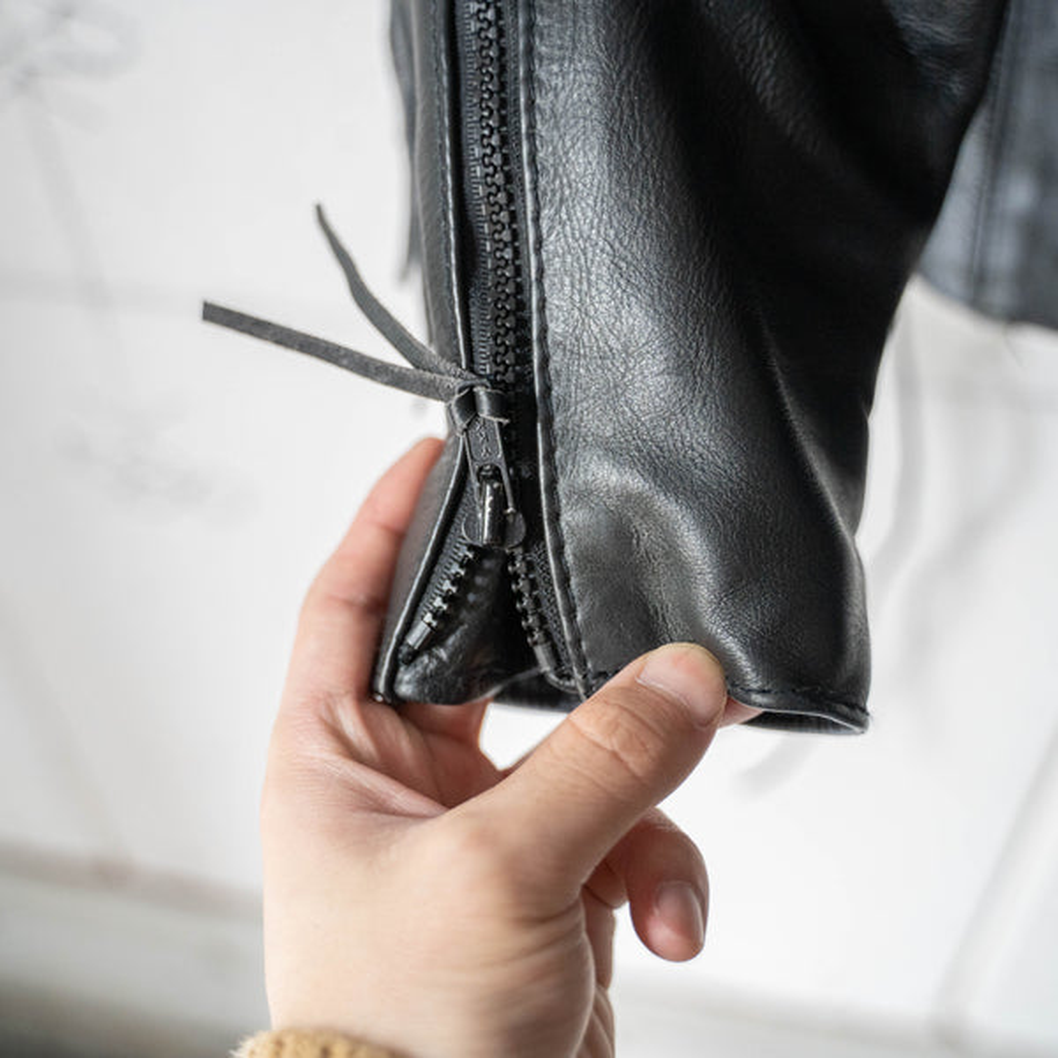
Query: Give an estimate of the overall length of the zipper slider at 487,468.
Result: Around 38 millimeters
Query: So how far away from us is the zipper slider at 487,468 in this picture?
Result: Around 342 millimeters
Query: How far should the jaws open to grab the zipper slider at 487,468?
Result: Around 9 millimeters
